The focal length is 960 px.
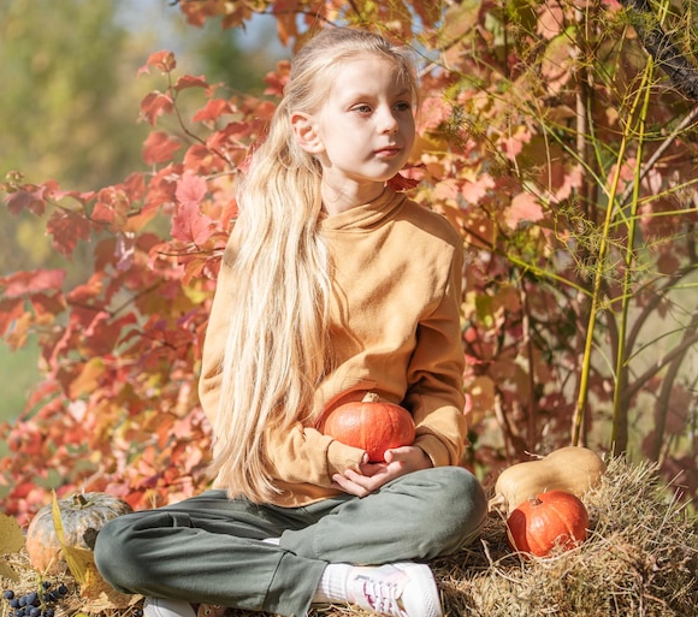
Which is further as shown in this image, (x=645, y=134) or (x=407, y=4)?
(x=407, y=4)

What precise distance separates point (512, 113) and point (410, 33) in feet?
1.85

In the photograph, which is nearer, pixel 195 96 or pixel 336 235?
pixel 336 235

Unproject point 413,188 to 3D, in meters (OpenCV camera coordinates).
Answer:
(0.19, -0.36, 2.90)

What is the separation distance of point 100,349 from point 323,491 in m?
1.13

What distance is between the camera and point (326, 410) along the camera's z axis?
2.43 metres

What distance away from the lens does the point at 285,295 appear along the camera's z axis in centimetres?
245

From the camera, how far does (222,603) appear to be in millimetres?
2187

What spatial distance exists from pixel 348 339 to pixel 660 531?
89cm

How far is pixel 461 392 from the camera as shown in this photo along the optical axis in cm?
257

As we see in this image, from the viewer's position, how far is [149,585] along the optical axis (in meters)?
2.16

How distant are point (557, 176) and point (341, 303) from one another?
39.9 inches

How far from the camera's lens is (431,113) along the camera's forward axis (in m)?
2.96

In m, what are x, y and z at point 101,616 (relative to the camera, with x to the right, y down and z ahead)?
(-0.60, 0.74, 2.30)

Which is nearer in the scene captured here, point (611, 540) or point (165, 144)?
point (611, 540)

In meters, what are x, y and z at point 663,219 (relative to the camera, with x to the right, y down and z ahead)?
(1.02, -0.29, 3.11)

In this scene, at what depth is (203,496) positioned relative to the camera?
2474 mm

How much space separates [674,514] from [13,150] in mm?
11434

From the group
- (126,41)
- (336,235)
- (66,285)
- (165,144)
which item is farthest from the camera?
(126,41)

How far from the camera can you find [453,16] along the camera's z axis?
114 inches

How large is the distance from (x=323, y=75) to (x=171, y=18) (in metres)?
11.3

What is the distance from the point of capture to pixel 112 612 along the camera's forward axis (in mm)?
2297

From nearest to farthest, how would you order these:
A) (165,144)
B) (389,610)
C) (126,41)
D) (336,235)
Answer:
(389,610) → (336,235) → (165,144) → (126,41)
